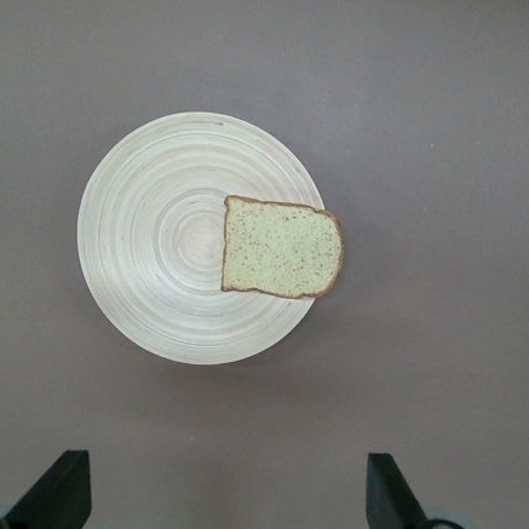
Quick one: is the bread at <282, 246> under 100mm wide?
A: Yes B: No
B
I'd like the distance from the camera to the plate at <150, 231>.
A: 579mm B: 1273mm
A
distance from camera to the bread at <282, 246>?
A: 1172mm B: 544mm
B
